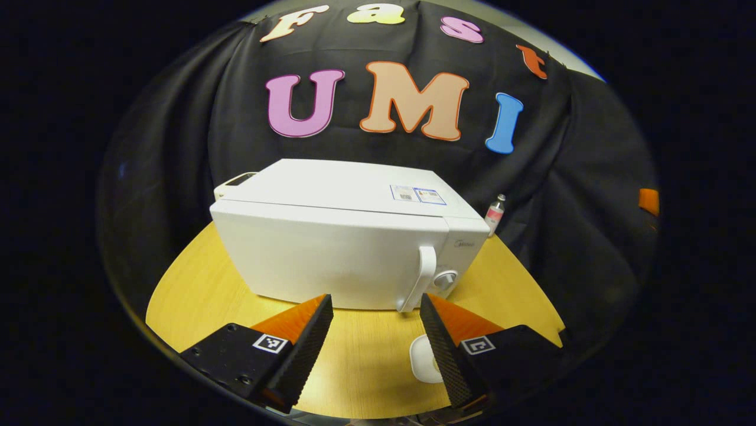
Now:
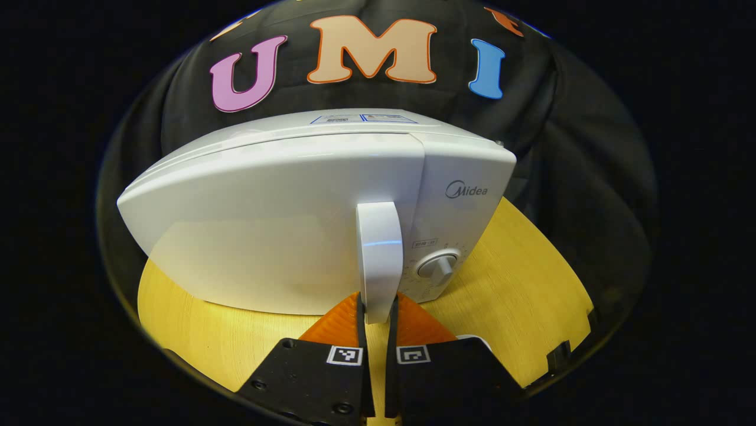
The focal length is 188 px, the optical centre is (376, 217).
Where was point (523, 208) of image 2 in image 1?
[519, 249]
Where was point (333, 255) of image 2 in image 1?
[397, 266]
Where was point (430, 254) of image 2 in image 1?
[442, 272]
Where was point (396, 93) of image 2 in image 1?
[426, 147]
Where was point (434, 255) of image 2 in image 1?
[444, 273]
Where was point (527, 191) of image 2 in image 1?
[524, 235]
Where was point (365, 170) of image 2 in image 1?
[425, 233]
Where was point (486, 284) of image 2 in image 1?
[474, 301]
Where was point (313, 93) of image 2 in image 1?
[361, 137]
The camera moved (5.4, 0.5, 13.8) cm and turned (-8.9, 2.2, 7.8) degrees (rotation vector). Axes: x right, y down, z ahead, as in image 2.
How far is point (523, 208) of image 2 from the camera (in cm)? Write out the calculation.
Match in image 1: (519, 249)
Lens distortion: too large to triangulate
Estimated depth ≈ 72.4 cm
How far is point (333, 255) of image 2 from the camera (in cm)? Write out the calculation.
Match in image 1: (397, 266)
Lens distortion: too large to triangulate
Estimated depth ≈ 12.1 cm
